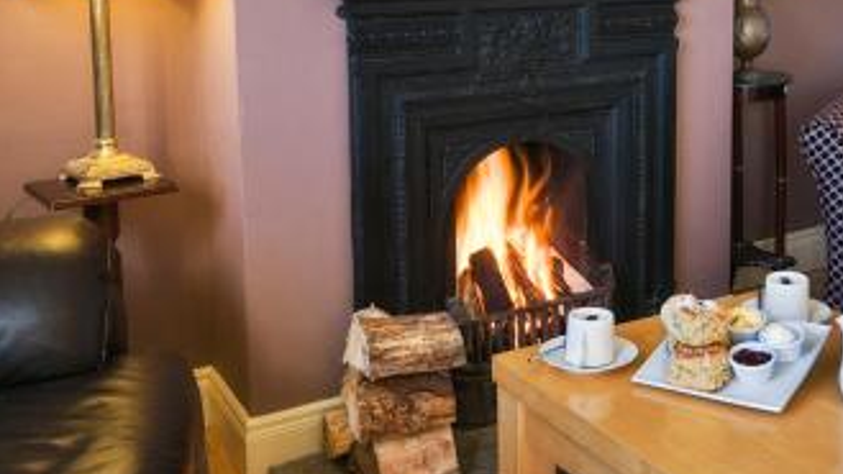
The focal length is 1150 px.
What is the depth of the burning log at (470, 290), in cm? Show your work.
Edges: (457, 271), (480, 318)
Physical size ≈ 12.5 cm
Size in pixels = √((480 - 457)² + (318 - 271)²) = 52 px
Distance from the camera = focal length · physical size / size in pixels = 1150 · 12.5 / 52 = 276.4 cm
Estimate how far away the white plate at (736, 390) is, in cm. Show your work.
Edges: (631, 378), (821, 355)
Physical size ≈ 29.6 cm
Size in pixels = √((821 - 631)² + (378 - 355)²) = 191 px
Distance from the camera = focal length · physical size / size in pixels = 1150 · 29.6 / 191 = 178.2 cm
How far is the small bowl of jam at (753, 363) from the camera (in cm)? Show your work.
Edges: (730, 362), (776, 362)
Physical size ≈ 7.1 cm
Size in pixels = 776 - 730 = 46 px
Distance from the camera = focal length · physical size / size in pixels = 1150 · 7.1 / 46 = 177.5 cm
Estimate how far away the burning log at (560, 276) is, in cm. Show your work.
Edges: (553, 256), (564, 296)
Physical size ≈ 10.4 cm
Size in pixels = √((564 - 553)² + (296 - 256)²) = 41 px
Distance from the camera = focal length · physical size / size in pixels = 1150 · 10.4 / 41 = 291.7 cm
